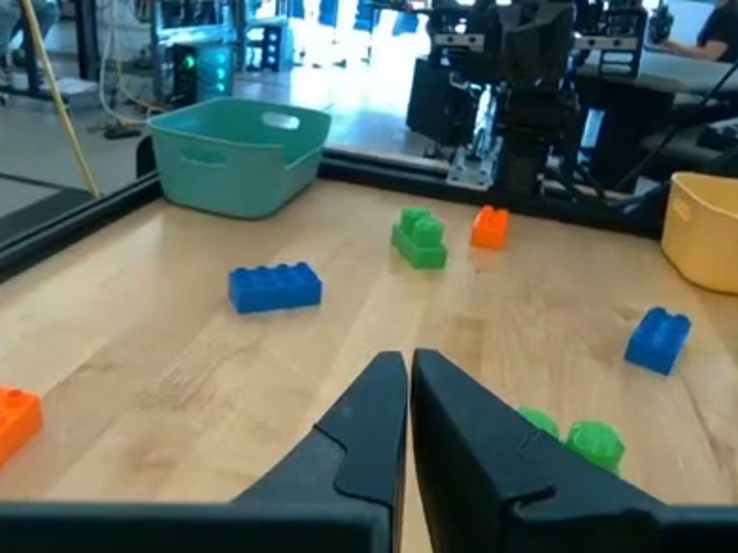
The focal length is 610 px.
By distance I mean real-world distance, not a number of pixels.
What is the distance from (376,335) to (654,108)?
663 mm

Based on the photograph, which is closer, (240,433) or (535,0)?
(240,433)

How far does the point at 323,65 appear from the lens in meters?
4.34

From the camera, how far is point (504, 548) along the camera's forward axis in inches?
2.44

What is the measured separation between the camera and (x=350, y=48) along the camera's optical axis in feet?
13.84

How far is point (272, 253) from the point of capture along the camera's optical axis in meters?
0.54

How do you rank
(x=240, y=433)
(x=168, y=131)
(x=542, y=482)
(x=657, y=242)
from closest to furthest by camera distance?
(x=542, y=482) < (x=240, y=433) < (x=168, y=131) < (x=657, y=242)

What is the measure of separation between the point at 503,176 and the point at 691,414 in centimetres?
39.6

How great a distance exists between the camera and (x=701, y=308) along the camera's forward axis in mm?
539

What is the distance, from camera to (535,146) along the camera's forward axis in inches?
27.99

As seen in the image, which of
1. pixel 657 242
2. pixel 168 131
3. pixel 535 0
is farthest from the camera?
pixel 657 242

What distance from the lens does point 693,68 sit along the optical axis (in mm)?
975

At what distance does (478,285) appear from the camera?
20.84 inches

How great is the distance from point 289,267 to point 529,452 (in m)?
0.41

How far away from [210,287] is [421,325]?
16.4cm

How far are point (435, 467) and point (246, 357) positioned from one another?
314 mm

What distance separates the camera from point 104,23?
13.603 ft

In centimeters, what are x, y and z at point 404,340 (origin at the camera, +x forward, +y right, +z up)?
(43.3, 2.5, -4.5)

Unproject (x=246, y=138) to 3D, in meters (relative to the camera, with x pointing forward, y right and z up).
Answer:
(0.742, -0.150, 0.168)

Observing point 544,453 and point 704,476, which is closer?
point 544,453

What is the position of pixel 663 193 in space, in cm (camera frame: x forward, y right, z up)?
(68.8, 32.7, 9.2)

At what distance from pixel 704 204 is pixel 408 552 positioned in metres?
0.45

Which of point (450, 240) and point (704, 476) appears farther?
point (450, 240)
